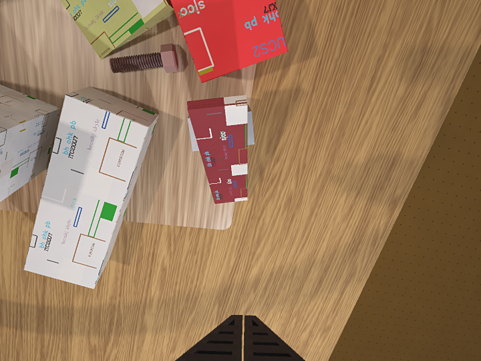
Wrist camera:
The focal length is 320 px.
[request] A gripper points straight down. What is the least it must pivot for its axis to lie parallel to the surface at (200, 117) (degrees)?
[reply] 46
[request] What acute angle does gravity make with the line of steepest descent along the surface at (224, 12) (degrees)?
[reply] 90
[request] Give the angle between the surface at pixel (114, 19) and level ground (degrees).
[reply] 34
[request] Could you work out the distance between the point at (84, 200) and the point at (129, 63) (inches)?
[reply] 6
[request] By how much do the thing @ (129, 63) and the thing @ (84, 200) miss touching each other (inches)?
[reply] 1
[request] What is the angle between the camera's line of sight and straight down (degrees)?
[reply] 23
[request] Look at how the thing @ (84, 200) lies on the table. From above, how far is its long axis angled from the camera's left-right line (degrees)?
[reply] 66
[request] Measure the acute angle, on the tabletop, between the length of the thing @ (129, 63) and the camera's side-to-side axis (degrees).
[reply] 7
